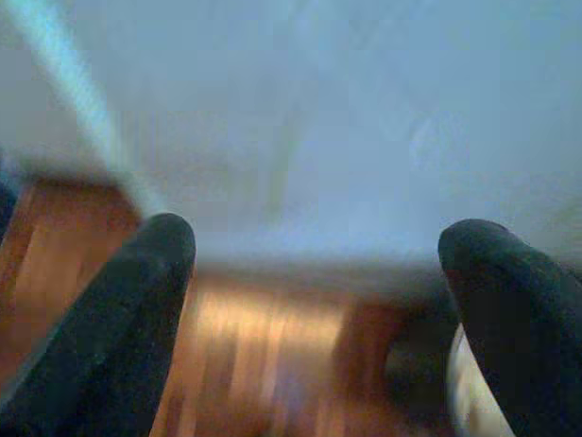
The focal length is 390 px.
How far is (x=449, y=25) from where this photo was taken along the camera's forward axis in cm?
17.5

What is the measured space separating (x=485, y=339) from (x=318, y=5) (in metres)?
0.164

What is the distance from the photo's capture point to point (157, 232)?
0.282ft

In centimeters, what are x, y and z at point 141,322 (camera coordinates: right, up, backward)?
(-2.6, -1.8, -6.6)

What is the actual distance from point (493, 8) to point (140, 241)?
0.173m

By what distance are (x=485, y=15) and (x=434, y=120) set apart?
0.253 feet

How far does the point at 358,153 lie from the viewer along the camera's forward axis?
29.0 cm

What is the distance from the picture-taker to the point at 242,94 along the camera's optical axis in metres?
0.252

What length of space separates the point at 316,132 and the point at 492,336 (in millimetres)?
218

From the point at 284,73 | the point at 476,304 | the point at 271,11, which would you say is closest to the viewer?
the point at 476,304

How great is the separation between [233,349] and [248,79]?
0.539 meters

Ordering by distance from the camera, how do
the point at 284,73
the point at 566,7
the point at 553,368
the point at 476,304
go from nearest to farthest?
the point at 553,368
the point at 476,304
the point at 566,7
the point at 284,73

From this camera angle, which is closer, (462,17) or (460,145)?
(462,17)

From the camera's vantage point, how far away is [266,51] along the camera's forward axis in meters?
0.214

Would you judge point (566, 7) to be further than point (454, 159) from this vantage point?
No

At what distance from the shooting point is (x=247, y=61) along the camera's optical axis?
223 mm

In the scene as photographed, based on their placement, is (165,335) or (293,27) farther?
(293,27)

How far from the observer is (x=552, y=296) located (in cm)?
6.4

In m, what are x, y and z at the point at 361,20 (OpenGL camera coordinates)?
(0.034, 0.096, -0.183)

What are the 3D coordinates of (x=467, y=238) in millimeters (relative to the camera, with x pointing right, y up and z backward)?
(42, -5, -90)

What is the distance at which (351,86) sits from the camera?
0.225m

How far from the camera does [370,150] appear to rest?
0.284 metres
